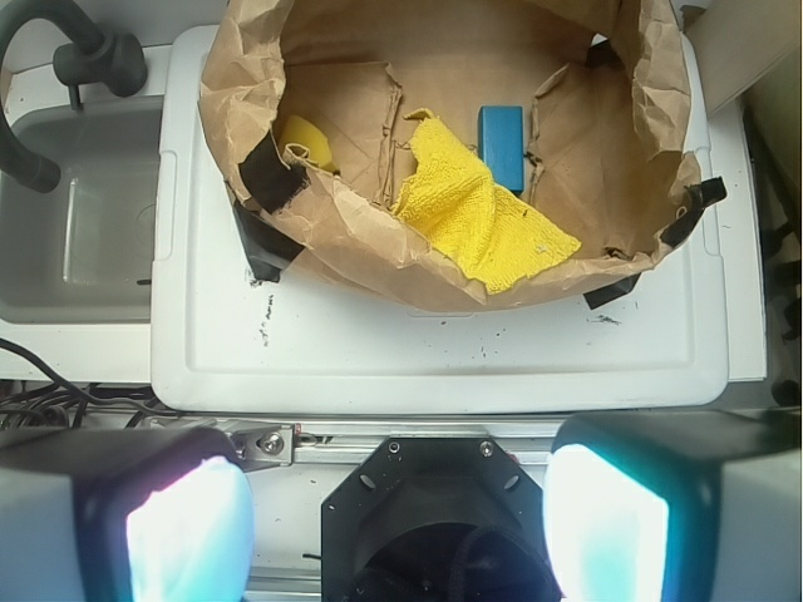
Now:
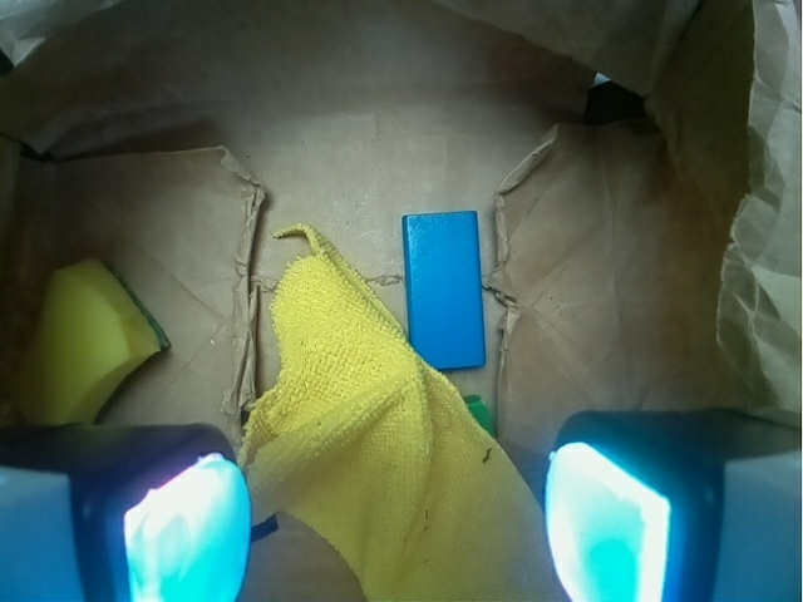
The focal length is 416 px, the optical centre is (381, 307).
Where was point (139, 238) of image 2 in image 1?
[326, 113]
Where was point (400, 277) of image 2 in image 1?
[475, 146]
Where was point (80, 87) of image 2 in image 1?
[316, 19]
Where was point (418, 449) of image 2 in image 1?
[488, 209]
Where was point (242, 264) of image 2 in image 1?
[388, 128]
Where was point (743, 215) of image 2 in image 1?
[638, 66]
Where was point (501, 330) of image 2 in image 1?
[533, 173]
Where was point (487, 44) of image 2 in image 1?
[531, 20]
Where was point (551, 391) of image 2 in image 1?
[561, 216]
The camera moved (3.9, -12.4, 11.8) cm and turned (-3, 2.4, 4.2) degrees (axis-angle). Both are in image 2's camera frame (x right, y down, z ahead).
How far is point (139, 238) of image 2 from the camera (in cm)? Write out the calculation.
Match in image 1: (326, 113)
Lens distortion: small
Without the rotation = (326, 113) rotated by (3, -2.4, -4.2) degrees = (291, 90)
Parallax in x = 291 - 139 = 152 px
Pixels from centre = 291 - 381 = -90 px
Depth = (focal length × move right - pixels from centre × move ahead) / parallax = (416 × 3.9 - (-90) × 11.8) / 152 = (1622.4 - (-1062)) / 152 = 2684.4 / 152 = 17.7 cm
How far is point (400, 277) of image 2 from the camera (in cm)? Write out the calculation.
Match in image 1: (475, 146)
Lens distortion: small
Without the rotation = (475, 146) rotated by (3, -2.4, -4.2) degrees = (446, 116)
Parallax in y = 116 - 277 = -161 px
Pixels from centre = 116 - 307 = -191 px
Depth = (focal length × move down - pixels from centre × move ahead) / parallax = (416 × (-12.4) - (-191) × 11.8) / (-161) = (-5158.4 - (-2253.8)) / (-161) = -2904.6 / (-161) = 18.0 cm
